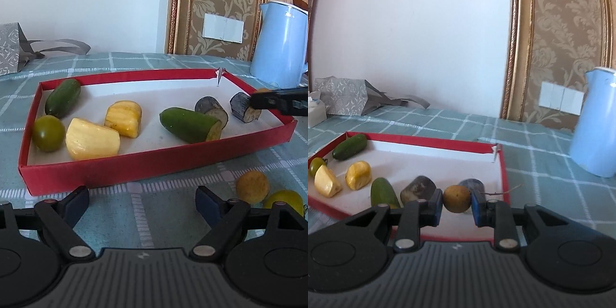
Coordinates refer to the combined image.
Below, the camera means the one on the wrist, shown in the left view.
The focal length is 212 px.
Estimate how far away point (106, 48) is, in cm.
70.5
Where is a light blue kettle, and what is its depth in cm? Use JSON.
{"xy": [283, 44], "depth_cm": 41.4}
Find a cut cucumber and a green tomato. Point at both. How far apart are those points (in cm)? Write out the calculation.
Cut cucumber: pixel (189, 125), depth ≈ 21.1 cm
Green tomato: pixel (49, 133), depth ≈ 18.6 cm
Gap across the image ≈ 13.5 cm
Depth gap = 21.1 - 18.6 = 2.5 cm
Straight-line distance = √(gap across the image² + depth gap²) = √(13.5² + 2.5²) = 13.7 cm
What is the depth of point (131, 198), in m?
0.166
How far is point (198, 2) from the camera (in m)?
0.585
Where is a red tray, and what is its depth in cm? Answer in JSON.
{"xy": [117, 167], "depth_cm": 15.7}
